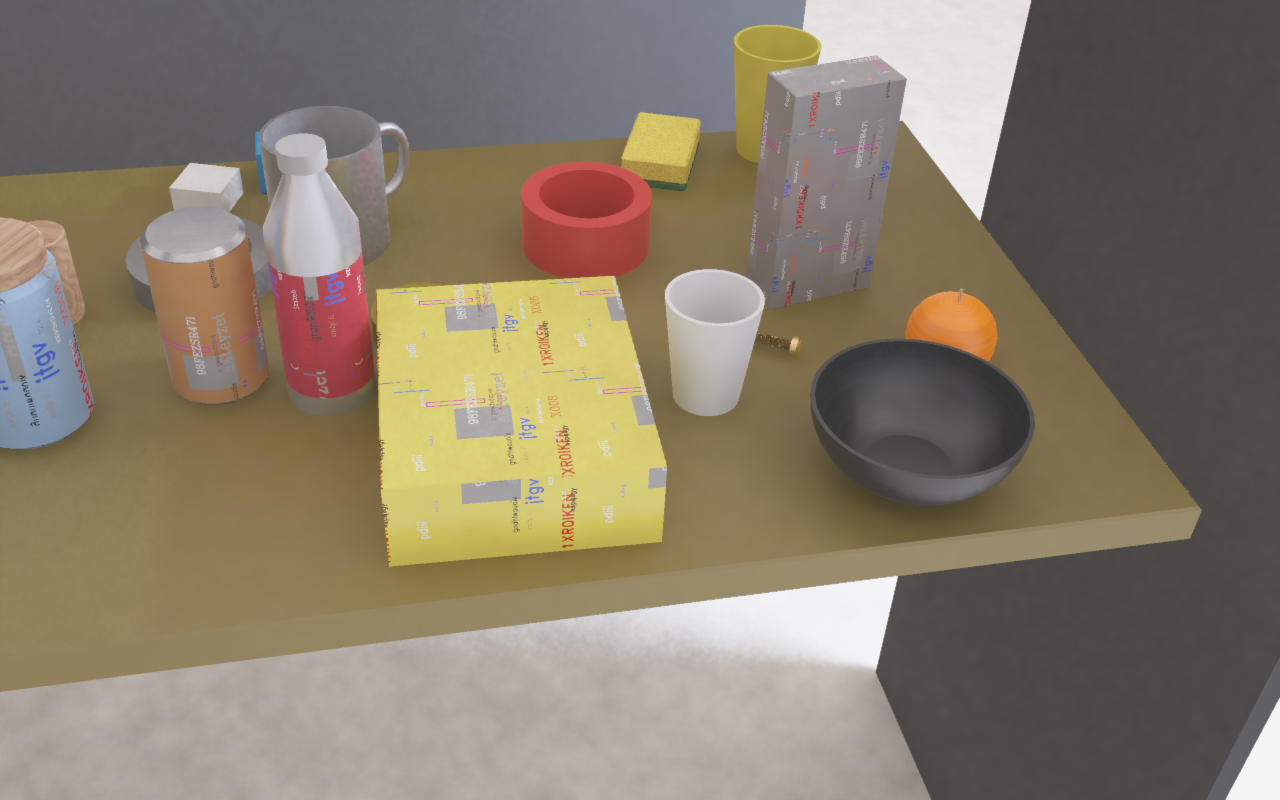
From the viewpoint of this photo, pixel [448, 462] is 30.9 inches away.
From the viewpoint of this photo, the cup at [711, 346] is 34.7 inches away.
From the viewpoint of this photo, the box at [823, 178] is 38.4 inches away.
